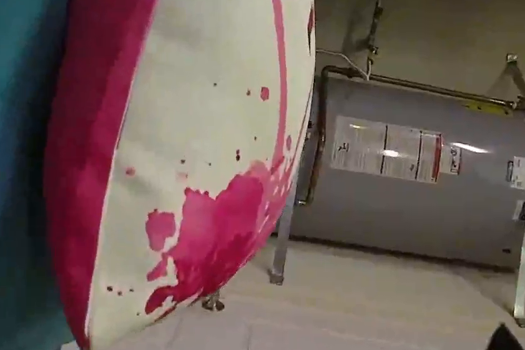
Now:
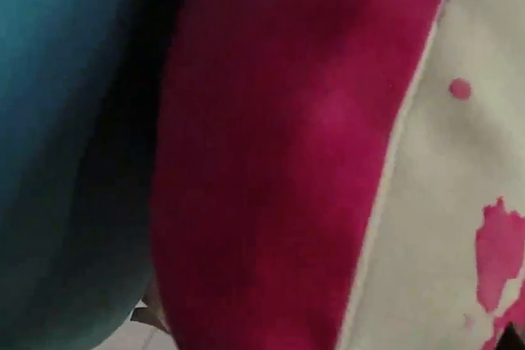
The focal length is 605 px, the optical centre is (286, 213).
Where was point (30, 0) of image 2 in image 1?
out of view
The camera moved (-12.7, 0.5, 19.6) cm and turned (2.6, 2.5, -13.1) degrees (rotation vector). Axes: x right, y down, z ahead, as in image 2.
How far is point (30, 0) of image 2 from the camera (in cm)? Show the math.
Match in image 1: out of view, so can't triangulate
Estimated depth ≈ 13.0 cm
